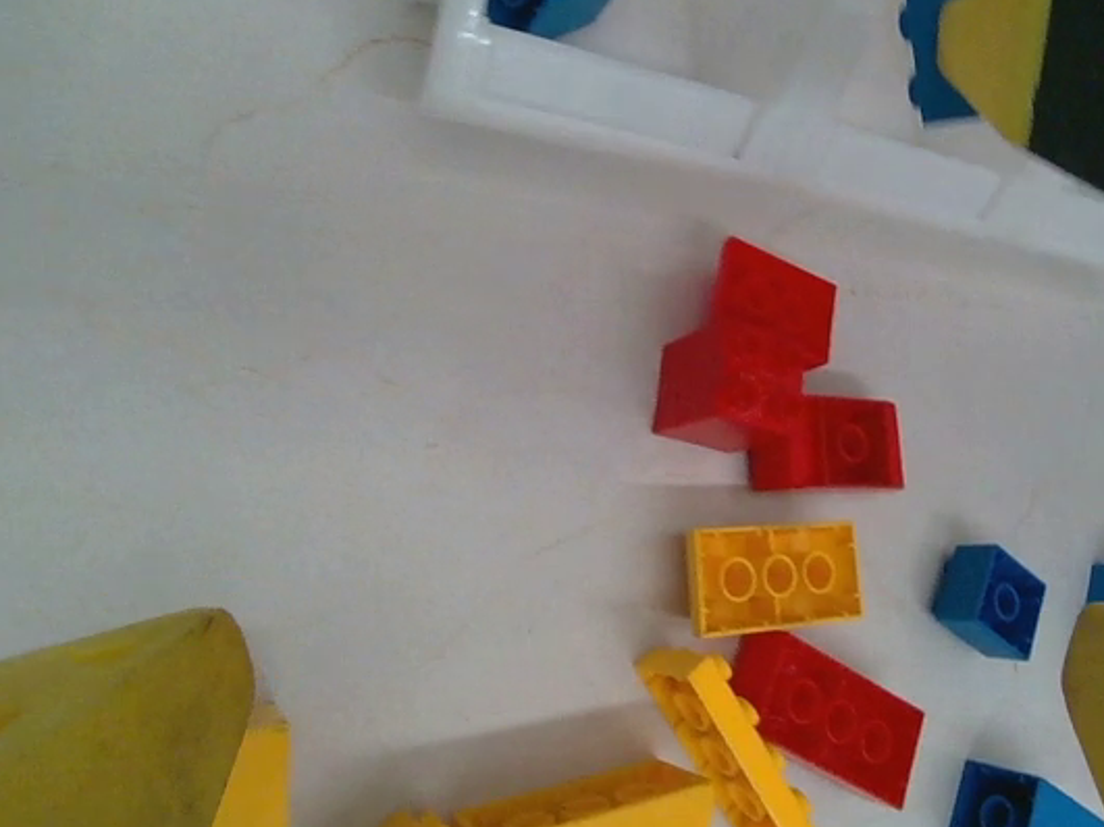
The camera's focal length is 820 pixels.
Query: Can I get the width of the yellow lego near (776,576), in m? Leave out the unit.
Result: 0.031
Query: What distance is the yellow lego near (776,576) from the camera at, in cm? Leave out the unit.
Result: 25.8
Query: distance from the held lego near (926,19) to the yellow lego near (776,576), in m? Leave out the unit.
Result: 0.166
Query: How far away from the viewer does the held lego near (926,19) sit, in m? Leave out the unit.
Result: 0.186
